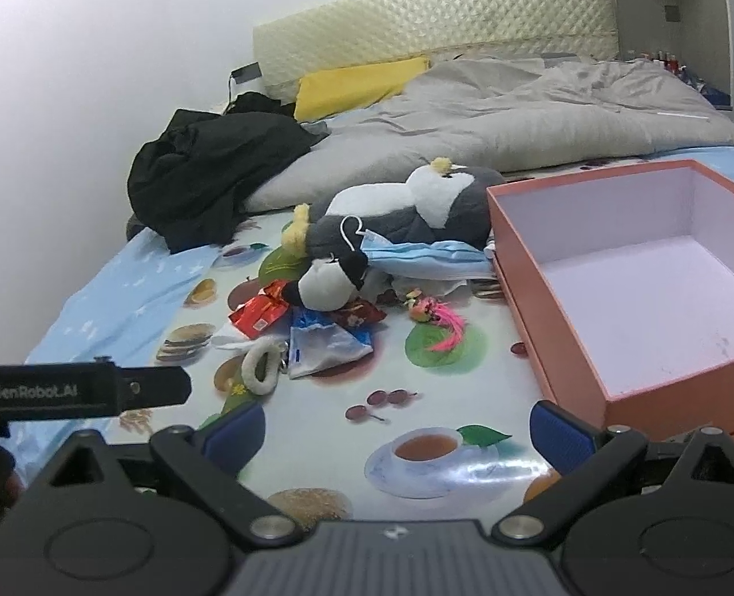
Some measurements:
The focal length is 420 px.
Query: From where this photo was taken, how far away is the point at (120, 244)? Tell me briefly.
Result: Maybe 1503 millimetres.
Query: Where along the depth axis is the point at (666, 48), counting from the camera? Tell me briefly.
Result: Estimated at 1499 millimetres.
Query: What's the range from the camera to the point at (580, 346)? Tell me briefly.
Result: Roughly 236 millimetres.
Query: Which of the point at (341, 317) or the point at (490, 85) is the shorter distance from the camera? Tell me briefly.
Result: Pretty sure it's the point at (341, 317).
